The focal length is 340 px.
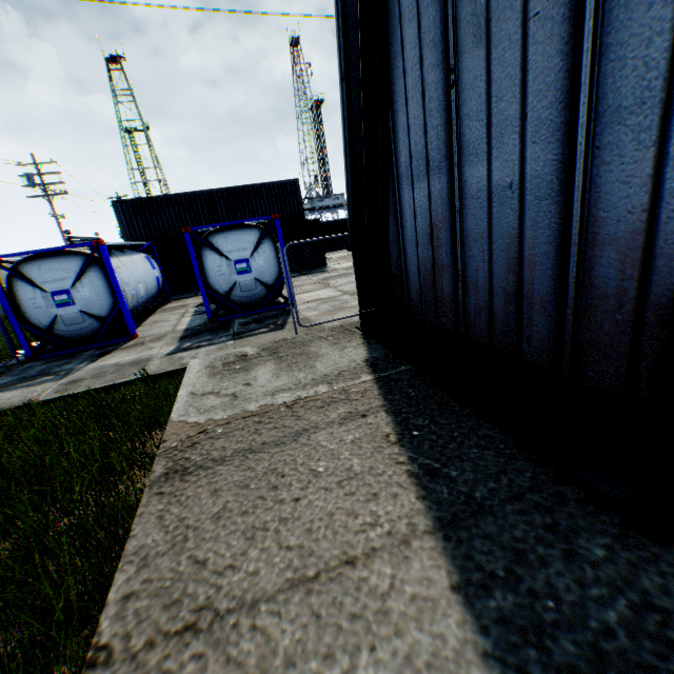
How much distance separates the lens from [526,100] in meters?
2.44

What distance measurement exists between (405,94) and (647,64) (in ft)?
8.48

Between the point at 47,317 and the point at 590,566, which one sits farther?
the point at 47,317

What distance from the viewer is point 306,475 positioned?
9.07 ft

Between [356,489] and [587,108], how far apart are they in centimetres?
294

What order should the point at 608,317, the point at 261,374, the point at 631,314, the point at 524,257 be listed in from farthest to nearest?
the point at 261,374, the point at 524,257, the point at 608,317, the point at 631,314

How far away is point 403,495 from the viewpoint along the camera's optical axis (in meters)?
2.42

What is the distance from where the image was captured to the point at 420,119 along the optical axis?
366 cm

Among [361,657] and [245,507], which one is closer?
[361,657]

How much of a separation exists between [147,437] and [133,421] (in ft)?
1.54

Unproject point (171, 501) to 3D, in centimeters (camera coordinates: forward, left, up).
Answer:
(271, 134, -133)

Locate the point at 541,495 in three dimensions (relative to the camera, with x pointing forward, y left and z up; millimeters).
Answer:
(2240, -1362, -1054)

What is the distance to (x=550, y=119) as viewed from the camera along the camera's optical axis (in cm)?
230

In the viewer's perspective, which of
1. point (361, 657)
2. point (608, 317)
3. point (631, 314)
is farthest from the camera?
point (608, 317)

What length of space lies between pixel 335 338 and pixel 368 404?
2.46m

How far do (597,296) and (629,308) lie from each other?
0.67 feet

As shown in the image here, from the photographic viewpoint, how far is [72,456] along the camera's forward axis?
4289 millimetres

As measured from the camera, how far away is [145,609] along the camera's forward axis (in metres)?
1.92

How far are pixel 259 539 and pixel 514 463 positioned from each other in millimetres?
1918

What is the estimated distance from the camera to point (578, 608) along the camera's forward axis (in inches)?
63.4

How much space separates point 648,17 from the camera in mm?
1703

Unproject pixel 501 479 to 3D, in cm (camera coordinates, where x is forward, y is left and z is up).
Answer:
(242, -118, -102)

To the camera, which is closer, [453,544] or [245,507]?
[453,544]
